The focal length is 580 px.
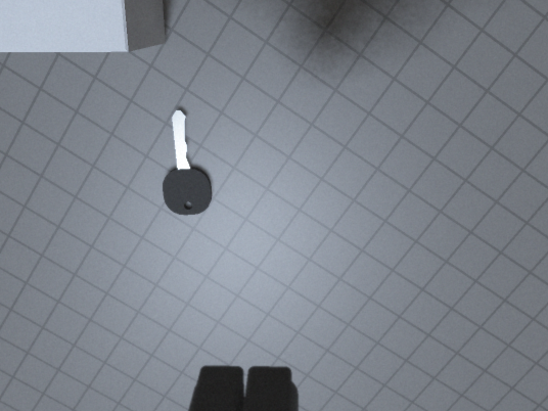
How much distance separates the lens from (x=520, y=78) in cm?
26.3

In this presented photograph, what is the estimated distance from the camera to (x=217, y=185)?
0.286 meters

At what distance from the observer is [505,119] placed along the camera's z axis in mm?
269

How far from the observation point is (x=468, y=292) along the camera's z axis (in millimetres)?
297

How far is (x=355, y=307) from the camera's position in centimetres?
30.3

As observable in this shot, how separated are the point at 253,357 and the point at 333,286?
6.0 cm

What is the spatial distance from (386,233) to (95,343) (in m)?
0.167

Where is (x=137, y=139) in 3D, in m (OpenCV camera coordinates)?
(-0.065, -0.032, 0.280)

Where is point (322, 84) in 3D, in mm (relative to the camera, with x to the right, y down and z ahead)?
(22, -55, 268)

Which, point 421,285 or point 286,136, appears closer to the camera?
point 286,136

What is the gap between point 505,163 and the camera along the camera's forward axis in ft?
0.904

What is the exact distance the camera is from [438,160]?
27.7 cm

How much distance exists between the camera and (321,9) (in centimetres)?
25.8

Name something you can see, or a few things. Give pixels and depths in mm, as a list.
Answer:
- key [185,177]: 281 mm

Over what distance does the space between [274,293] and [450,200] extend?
0.328ft

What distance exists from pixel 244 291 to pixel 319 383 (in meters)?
0.068
